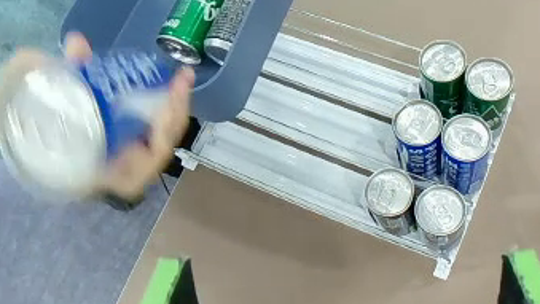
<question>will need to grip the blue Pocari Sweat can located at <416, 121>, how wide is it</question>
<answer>Something like 4.2 cm.</answer>
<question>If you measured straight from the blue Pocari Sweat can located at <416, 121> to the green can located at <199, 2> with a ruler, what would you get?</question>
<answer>About 25.2 cm, straight-line.</answer>
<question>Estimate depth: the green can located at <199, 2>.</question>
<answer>Roughly 56.3 cm.</answer>
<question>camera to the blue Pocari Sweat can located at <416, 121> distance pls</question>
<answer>It's roughly 58.6 cm from the lens.</answer>
